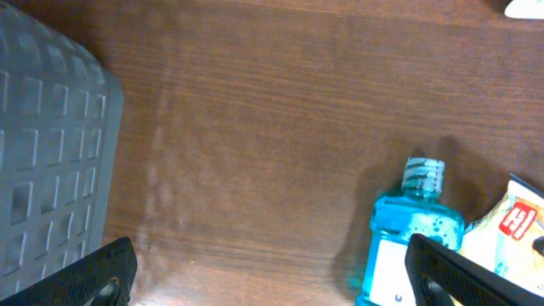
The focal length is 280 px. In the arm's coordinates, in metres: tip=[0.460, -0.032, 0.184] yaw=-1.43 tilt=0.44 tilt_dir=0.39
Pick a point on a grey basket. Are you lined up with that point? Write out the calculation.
Grey basket: pixel (61, 93)
Where the gripper would land: (293, 180)
Error right in the image ≈ -0.177 m
Error up in the image ≈ 0.075 m
Image right, in the arm's axes = (cos(yaw), sin(yaw)) = (cos(-1.43), sin(-1.43)) = (0.140, -0.990)
Image up, in the arm's axes = (-sin(yaw), cos(yaw)) = (0.990, 0.140)
Move = error right × image right + error up × image up = -0.177 × (0.140, -0.990) + 0.075 × (0.990, 0.140) = (0.049, 0.186) m
Target = tip + move = (0.460, -0.032) + (0.049, 0.186) = (0.509, 0.154) m
Distance to move = √(0.049² + 0.186²) = 0.192 m
Lined up (within 0.02 m)? 0.192 ≥ 0.02, so no
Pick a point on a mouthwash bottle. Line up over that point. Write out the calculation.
Mouthwash bottle: pixel (409, 213)
Where the gripper would land: (293, 180)
Error right in the image ≈ 0.104 m
Error up in the image ≈ -0.023 m
Image right, in the arm's axes = (cos(yaw), sin(yaw)) = (cos(-1.43), sin(-1.43)) = (0.140, -0.990)
Image up, in the arm's axes = (-sin(yaw), cos(yaw)) = (0.990, 0.140)
Move = error right × image right + error up × image up = 0.104 × (0.140, -0.990) + (-0.023) × (0.990, 0.140) = (-0.008, -0.106) m
Target = tip + move = (0.460, -0.032) + (-0.008, -0.106) = (0.452, -0.138) m
Distance to move = √((-0.008)² + (-0.106)²) = 0.106 m
Lined up already (within 0.02 m)? 0.106 ≥ 0.02, so no
